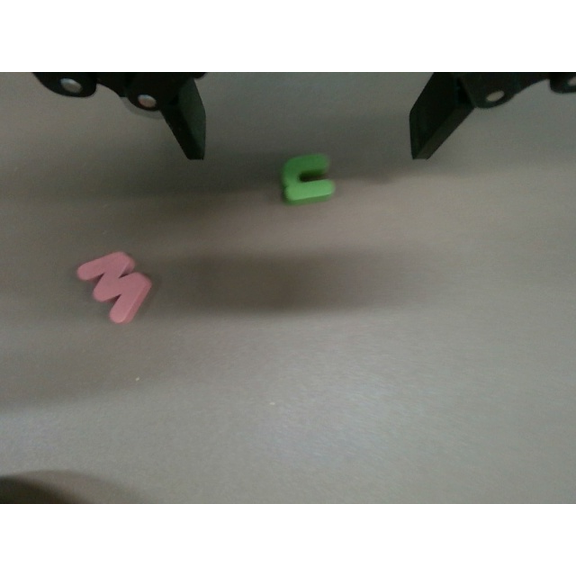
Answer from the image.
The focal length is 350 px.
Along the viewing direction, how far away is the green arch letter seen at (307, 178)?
18.1 centimetres
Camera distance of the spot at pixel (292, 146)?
18.5 centimetres
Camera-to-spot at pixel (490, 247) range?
17.1 centimetres
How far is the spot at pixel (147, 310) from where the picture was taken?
17.0 centimetres
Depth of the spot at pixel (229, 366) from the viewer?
16.4 centimetres
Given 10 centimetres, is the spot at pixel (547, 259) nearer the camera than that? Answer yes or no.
no
